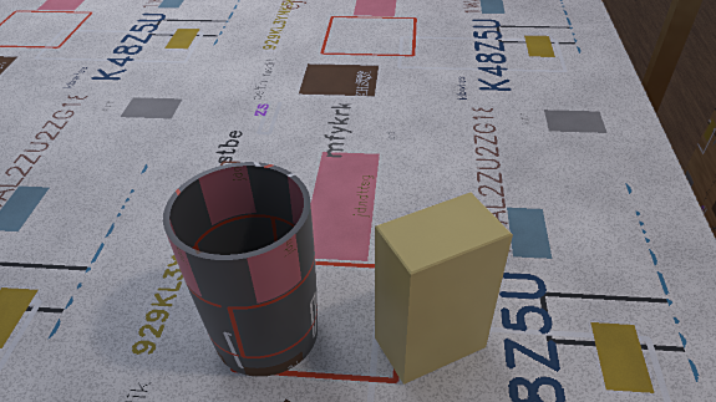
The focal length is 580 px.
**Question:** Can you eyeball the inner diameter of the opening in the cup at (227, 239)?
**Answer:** 62 mm

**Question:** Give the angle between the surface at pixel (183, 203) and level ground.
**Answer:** 89 degrees

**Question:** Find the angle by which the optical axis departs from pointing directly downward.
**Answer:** 49 degrees

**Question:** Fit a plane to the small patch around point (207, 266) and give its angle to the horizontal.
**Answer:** 89 degrees

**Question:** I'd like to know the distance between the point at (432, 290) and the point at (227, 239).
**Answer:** 123 mm

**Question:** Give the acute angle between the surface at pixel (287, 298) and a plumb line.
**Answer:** 2 degrees

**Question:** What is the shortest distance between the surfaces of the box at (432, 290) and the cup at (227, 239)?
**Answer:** 30 mm

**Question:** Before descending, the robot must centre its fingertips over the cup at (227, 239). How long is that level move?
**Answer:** 163 mm

